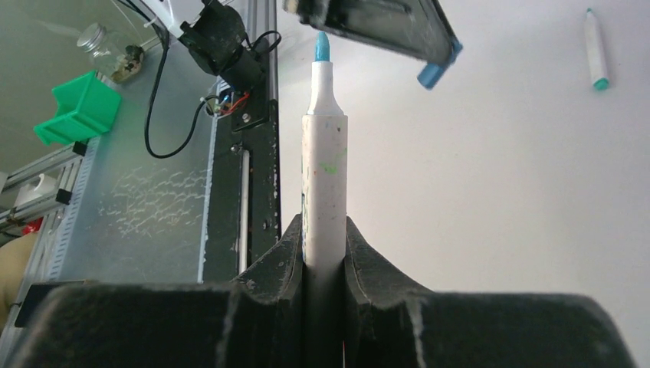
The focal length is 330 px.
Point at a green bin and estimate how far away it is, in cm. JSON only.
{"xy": [89, 101], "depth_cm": 69.8}
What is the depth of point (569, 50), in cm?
36.6
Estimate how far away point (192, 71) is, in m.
0.689
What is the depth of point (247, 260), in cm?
43.3
